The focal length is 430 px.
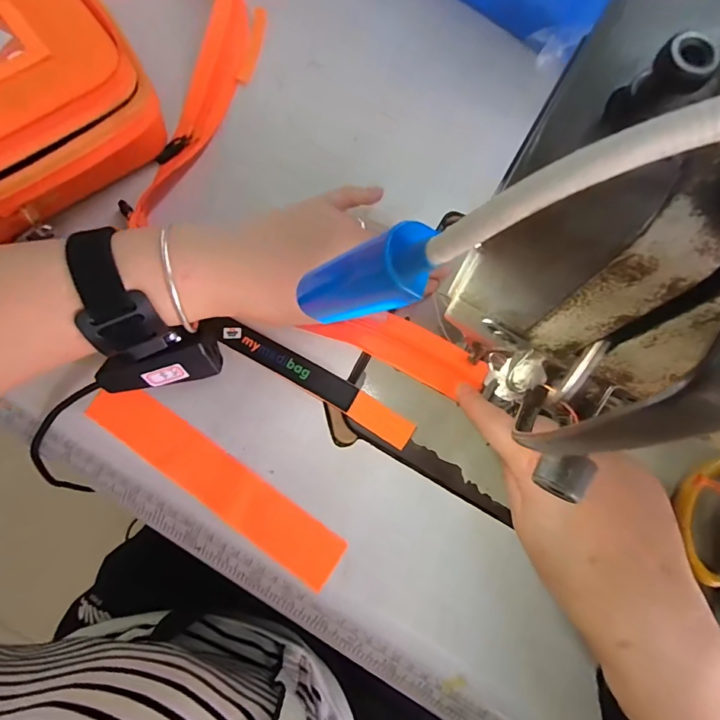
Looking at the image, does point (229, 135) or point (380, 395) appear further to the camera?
point (229, 135)

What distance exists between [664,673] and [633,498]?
0.07m

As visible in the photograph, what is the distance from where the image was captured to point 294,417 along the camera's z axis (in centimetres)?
28.6

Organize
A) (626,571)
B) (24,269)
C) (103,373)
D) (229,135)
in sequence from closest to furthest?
(626,571), (24,269), (103,373), (229,135)

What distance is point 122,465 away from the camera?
0.29 metres

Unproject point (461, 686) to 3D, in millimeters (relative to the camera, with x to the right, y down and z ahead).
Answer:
(61, 196, 257)

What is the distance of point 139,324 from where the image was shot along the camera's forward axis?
22.2 cm

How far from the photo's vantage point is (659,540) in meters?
0.20

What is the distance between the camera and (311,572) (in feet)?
0.87

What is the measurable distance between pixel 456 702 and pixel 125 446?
26.6cm

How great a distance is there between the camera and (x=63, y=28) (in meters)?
0.27

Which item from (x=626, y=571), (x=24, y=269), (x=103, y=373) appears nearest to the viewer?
(x=626, y=571)

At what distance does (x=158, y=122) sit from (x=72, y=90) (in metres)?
0.06

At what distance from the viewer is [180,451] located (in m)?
0.28

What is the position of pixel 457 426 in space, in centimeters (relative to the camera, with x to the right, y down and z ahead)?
(6.5, 4.5, 28.7)

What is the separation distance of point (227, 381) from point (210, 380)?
0.46 inches

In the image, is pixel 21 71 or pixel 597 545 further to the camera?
pixel 21 71

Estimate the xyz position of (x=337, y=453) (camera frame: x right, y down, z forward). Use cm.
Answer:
(-1.5, 6.1, 28.2)

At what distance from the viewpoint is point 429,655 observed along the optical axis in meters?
0.26

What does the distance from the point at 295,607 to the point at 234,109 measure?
371mm

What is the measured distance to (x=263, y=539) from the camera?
0.27m

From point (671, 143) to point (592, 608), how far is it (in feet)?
0.66
